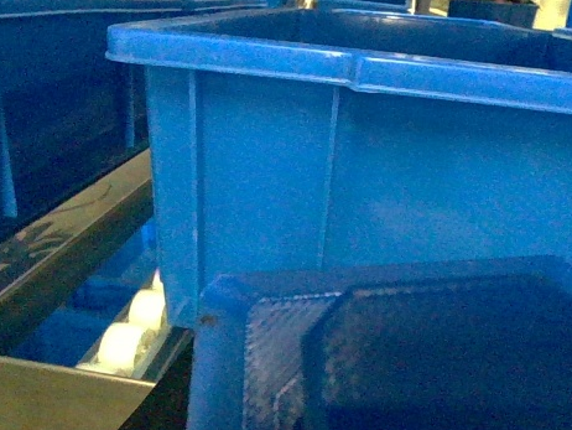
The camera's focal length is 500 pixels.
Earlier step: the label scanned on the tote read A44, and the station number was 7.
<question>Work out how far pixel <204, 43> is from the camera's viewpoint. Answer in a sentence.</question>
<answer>From the lens, pixel <204, 43> is about 21.3 centimeters away.</answer>
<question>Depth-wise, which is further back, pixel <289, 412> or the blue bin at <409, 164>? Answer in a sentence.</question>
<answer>Between pixel <289, 412> and the blue bin at <409, 164>, the one lying at greater depth is the blue bin at <409, 164>.</answer>
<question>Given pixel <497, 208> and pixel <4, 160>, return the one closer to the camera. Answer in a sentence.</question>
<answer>Measured from the camera, the closer of pixel <497, 208> and pixel <4, 160> is pixel <497, 208>.</answer>
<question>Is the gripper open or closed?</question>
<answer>It can't be told from this photo, because no gripper fingers are clearly visible.</answer>
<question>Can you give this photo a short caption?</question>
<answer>Blue plastic bins beside a row of white rollers.</answer>
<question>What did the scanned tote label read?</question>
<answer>A44</answer>
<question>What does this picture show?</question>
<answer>It shows blue plastic bins in a metal frame with a row of white rollers, and a dark blue rounded object close to the camera.</answer>
